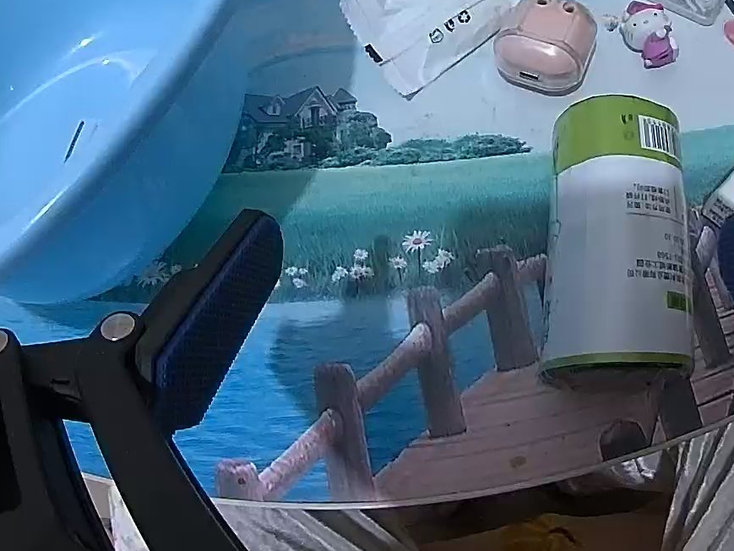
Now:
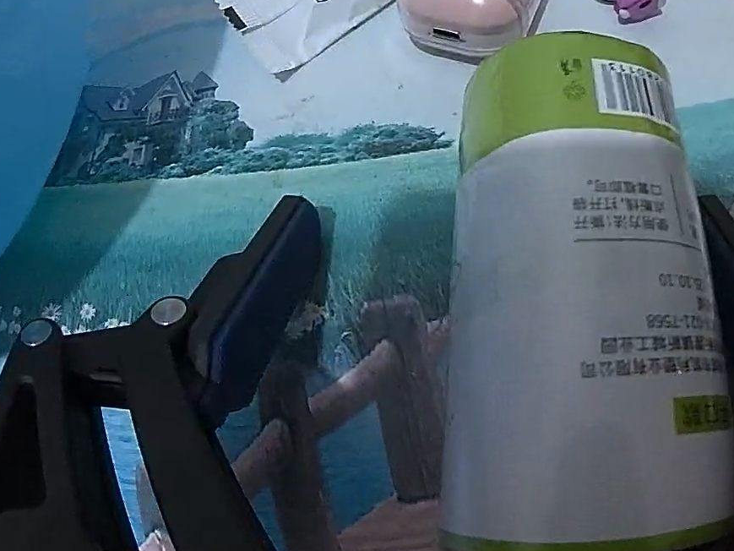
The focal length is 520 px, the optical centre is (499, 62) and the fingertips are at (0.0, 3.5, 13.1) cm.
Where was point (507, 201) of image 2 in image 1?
[589, 191]
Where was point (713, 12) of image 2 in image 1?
[713, 60]
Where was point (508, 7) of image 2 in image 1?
[571, 60]
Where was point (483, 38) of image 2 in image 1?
[553, 80]
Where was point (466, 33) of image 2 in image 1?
[542, 76]
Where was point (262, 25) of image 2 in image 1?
[392, 59]
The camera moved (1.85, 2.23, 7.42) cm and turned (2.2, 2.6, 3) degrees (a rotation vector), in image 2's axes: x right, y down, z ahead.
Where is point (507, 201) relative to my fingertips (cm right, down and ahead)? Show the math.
Same point in image 1: (589, 191)
Lens distortion: too large to triangulate
Depth by eye: about 8.0 cm
Right of the camera = (x - centre x) * depth / focal length = (507 - 499) * 8.0 / 520 = 0.1 cm
Down from the camera = (y - centre y) * depth / focal length = (201 - 62) * 8.0 / 520 = 2.1 cm
From the fingertips = (right, down, depth) - fingertips = (0.1, 2.1, 8.0) - (0.0, 3.5, 13.1) = (0.1, -1.4, -5.1) cm
Between the fingers? no
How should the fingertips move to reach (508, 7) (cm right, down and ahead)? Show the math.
Same point in image 1: (571, 60)
Lens distortion: small
Without the rotation = (571, 60) rotated by (-2.2, -2.6, -3) degrees = (547, 77)
Disparity in y = 77 - 7 = 70 px
Pixels from centre = 77 - 62 = 15 px
Depth = (focal length * move down - pixels from centre * move ahead) / disparity = (520 * 2.23 - 15 * 7.42) / 70 = (1159.6 - 111.3) / 70 = 1048.3 / 70 = 15.0 cm
Right of the camera = (x - centre x) * depth / focal length = (508 - 499) * 15.0 / 520 = 0.3 cm
Down from the camera = (y - centre y) * depth / focal length = (7 - 62) * 15.0 / 520 = -1.6 cm
From the fingertips = (right, down, depth) - fingertips = (0.3, -1.6, 15.0) - (0.0, 3.5, 13.1) = (0.3, -5.1, 1.9) cm
Between the fingers? no
